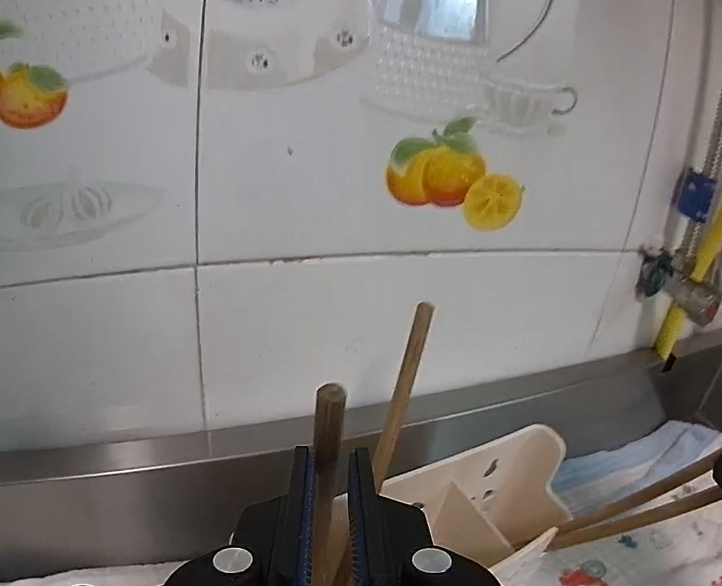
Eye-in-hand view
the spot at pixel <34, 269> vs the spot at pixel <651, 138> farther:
The spot at pixel <651, 138>.
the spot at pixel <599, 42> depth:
27.8 centimeters.
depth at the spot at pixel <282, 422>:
30.9 centimeters.
